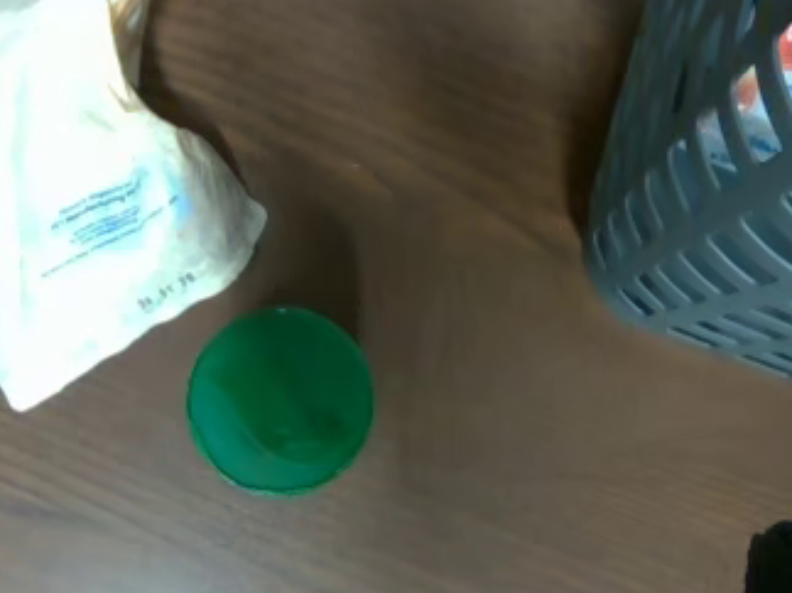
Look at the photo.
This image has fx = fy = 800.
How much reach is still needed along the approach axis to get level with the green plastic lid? 163 millimeters
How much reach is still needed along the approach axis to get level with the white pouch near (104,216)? 236 millimeters
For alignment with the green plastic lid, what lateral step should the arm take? 26 millimeters to the left
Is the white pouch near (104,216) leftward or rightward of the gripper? left
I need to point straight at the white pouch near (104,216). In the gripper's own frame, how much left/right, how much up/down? 105 millimeters to the left; 49 millimeters down
